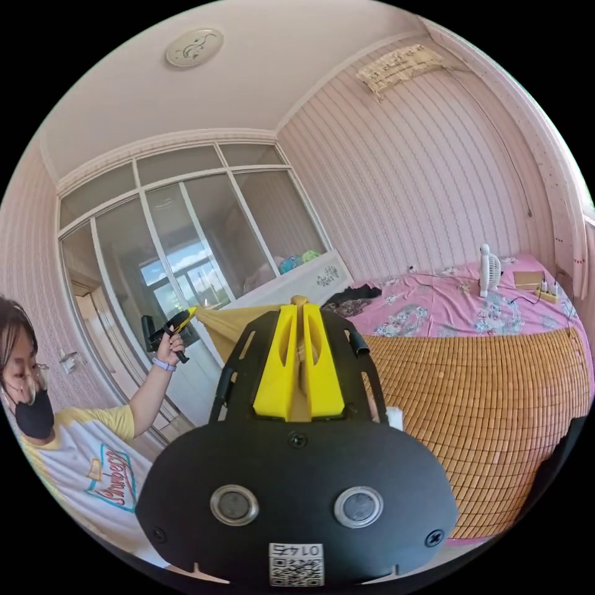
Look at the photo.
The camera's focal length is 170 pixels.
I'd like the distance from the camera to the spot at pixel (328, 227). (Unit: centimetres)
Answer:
around 218.7 centimetres
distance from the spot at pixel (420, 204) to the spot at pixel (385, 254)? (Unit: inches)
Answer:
around 27.7 inches
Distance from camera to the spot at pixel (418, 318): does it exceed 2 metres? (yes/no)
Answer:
no
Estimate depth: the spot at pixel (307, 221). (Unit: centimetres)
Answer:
around 226.5 centimetres
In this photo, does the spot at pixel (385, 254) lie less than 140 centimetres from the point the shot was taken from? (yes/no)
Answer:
no
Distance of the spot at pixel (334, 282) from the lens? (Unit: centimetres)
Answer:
around 210.4 centimetres
